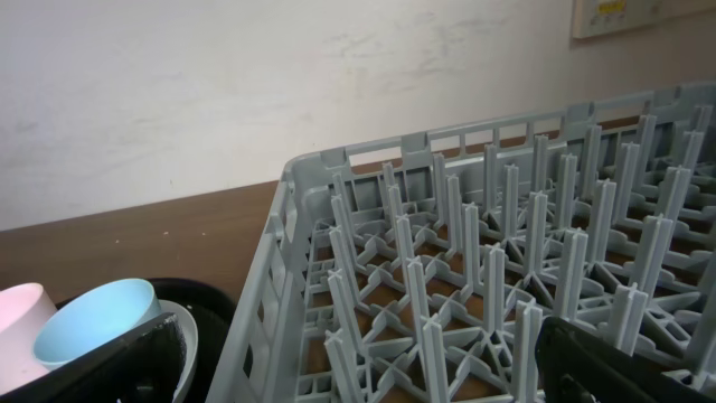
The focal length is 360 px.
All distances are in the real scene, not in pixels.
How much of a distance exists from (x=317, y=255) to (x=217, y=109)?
12.82 inches

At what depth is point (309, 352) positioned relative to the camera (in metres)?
0.295

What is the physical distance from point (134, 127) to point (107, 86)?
69 mm

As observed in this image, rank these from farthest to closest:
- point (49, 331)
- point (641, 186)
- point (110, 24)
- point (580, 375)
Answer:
point (110, 24) → point (641, 186) → point (49, 331) → point (580, 375)

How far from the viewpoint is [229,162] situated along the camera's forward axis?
0.626 meters

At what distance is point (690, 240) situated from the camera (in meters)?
0.324

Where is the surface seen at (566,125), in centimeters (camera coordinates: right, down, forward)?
(24.3, -8.6, 41.5)

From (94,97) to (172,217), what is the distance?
22.5 centimetres

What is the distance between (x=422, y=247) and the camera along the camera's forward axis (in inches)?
15.04

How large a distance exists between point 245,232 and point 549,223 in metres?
0.376

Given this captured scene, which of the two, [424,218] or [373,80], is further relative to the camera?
[373,80]

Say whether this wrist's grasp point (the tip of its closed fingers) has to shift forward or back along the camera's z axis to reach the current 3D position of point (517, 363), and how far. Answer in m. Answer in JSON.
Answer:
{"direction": "forward", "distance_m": 0.124}

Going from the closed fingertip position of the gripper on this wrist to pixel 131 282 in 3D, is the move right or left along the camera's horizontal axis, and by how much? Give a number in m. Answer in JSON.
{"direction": "left", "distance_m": 0.175}

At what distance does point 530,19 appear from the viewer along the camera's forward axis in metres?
0.537

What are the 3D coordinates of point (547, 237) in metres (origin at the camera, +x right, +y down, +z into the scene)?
(0.187, 0.036, 0.350)

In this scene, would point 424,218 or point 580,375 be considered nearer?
point 580,375

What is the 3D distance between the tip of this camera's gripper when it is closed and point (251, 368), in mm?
148

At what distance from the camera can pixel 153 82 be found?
56.2 cm

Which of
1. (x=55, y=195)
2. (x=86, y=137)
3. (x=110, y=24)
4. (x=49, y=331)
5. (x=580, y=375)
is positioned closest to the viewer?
(x=580, y=375)

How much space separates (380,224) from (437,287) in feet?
0.381

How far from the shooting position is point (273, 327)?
25.0 cm

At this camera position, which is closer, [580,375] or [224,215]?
[580,375]

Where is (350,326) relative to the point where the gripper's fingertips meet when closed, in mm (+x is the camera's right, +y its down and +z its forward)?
(-3, 56, 168)

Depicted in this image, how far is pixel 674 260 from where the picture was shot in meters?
0.301

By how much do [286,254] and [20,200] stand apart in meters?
0.645

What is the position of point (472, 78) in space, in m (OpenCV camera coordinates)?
(0.187, -0.193, 0.574)

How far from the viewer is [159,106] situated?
58.0 cm
